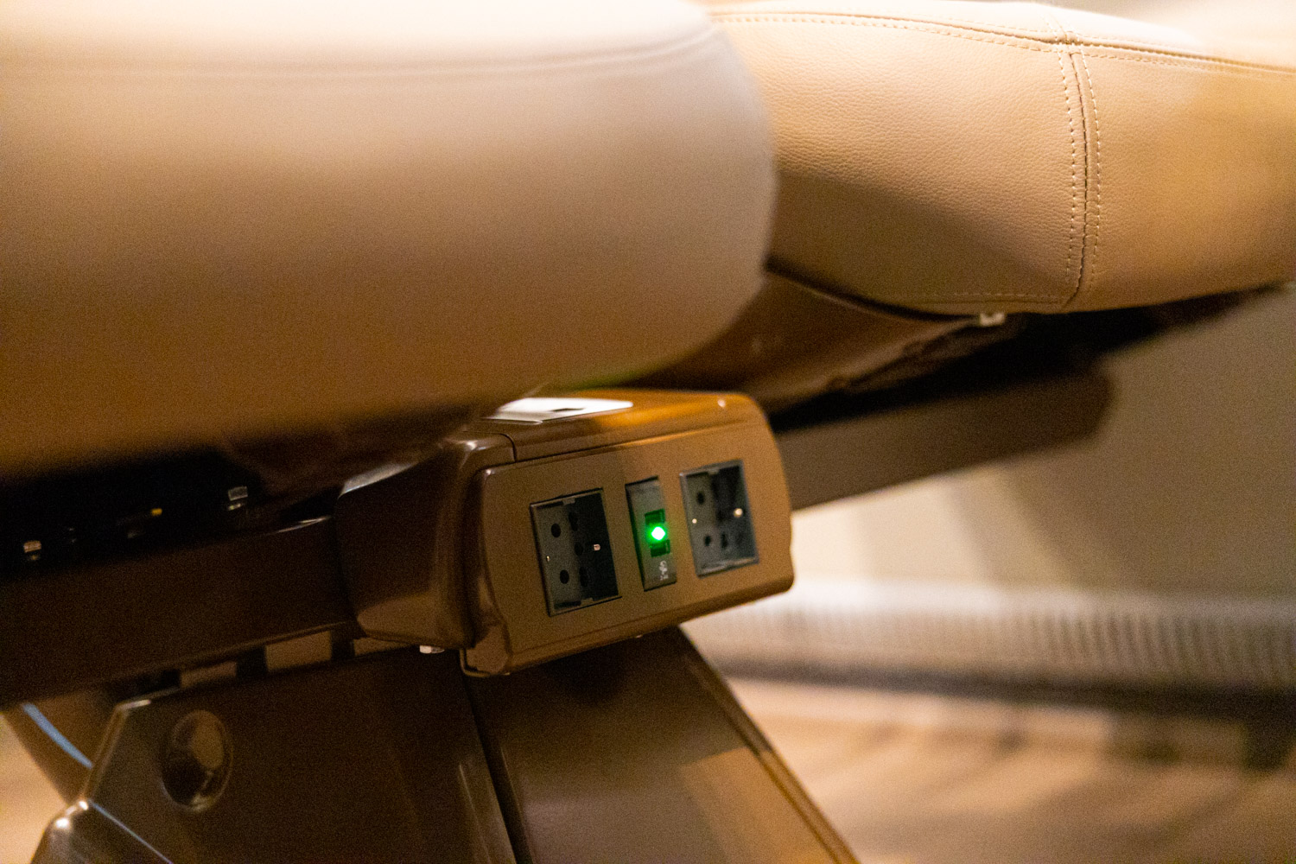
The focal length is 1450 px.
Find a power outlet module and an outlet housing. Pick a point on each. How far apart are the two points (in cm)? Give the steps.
Power outlet module: at (573, 526), depth ~ 58.0 cm
Outlet housing: at (574, 550), depth ~ 57.9 cm
Difference in the image plane ~ 1.0 cm
Depth difference = 58.0 - 57.9 = 0.1 cm
Distance = sqrt(difference in the image plane**2 + depth difference**2) = sqrt(1.0**2 + 0.1**2) = 1.0 cm
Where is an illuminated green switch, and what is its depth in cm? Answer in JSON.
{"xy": [651, 534], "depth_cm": 60.0}
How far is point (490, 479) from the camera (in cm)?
55.5
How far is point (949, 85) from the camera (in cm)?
57.4
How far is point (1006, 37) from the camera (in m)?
0.579
